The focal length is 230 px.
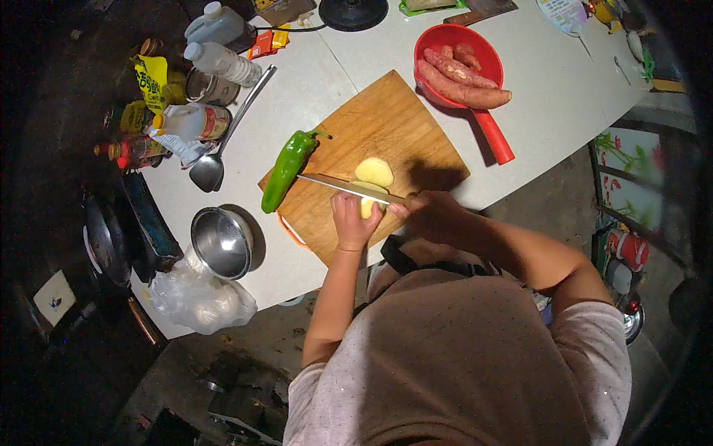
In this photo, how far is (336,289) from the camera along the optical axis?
0.39 meters

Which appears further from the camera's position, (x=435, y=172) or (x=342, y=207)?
(x=435, y=172)

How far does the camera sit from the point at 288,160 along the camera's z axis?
42.5 centimetres

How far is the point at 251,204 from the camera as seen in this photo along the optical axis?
0.52 m

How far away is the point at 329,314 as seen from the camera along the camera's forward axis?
0.37 m

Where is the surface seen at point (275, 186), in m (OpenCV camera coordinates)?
(-0.180, -0.066, 0.452)

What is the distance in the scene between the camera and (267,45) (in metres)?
0.39

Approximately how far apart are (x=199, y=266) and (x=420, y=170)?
0.61 m

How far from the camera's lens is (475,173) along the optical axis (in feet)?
1.50

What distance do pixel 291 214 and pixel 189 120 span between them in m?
0.32

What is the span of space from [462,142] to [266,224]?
49.9 centimetres

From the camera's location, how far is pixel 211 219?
0.53m

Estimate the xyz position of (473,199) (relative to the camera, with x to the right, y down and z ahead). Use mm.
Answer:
(257, -43, 476)

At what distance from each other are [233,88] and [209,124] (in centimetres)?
10.9

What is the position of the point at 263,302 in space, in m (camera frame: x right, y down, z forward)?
(-0.297, 0.255, 0.612)

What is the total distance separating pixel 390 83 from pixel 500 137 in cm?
23.8

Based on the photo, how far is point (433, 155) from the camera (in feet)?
1.44

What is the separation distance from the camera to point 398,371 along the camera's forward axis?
0.566 ft

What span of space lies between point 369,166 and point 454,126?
213 mm
